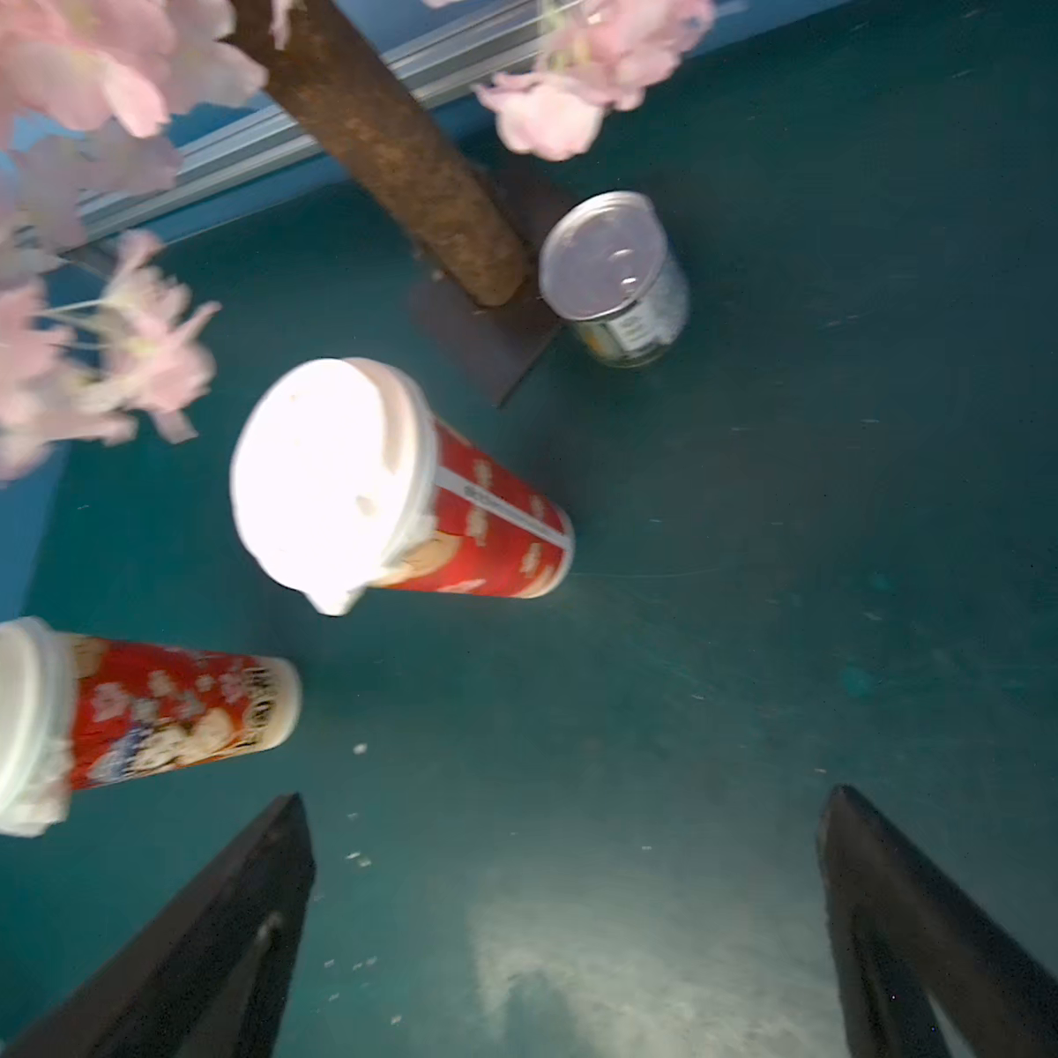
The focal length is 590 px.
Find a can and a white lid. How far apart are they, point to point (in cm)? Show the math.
Can: at (612, 280), depth: about 33.4 cm
White lid: at (335, 453), depth: about 23.9 cm
Offset across the image: about 15.7 cm
Depth offset = 33.4 - 23.9 = 9.5 cm
Distance = sqrt(offset across the image^2 + depth offset^2) = sqrt(15.7^2 + 9.5^2) = 18.4 cm
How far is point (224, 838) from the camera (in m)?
0.44
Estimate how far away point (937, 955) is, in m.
0.07
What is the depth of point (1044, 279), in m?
0.29
